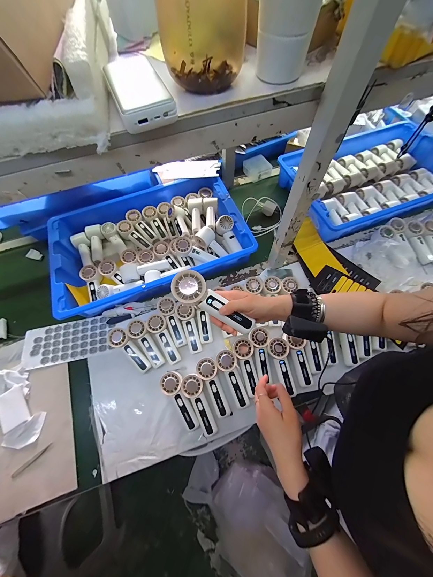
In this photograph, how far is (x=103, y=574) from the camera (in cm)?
98.1

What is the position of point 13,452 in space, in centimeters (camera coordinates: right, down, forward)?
(-54.9, 44.2, 57.3)

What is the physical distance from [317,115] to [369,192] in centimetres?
73.8

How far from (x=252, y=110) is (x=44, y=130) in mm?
282

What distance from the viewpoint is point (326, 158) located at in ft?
1.301

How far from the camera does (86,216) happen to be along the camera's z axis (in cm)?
84.6

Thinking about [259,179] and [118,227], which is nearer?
[118,227]

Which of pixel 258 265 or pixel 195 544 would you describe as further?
pixel 195 544

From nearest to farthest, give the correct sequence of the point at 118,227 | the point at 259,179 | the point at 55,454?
1. the point at 55,454
2. the point at 118,227
3. the point at 259,179

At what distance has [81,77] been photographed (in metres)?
0.239

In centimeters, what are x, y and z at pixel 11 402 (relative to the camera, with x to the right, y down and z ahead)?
(-59.0, 32.8, 61.1)

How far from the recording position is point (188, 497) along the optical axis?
1097 mm

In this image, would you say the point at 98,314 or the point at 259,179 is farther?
the point at 259,179

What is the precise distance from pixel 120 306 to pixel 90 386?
0.821 ft

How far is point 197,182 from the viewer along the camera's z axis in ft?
2.744

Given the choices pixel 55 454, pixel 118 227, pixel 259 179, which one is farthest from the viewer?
pixel 259 179

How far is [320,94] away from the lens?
1.084ft

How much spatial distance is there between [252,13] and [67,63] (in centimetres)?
31.1

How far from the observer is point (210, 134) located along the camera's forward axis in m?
0.331

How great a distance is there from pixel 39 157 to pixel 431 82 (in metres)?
0.680

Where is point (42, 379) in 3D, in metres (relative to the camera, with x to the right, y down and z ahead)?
(-0.527, 0.277, 0.642)

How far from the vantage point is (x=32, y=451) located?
57.0 cm

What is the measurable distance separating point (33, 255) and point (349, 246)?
1.262 meters
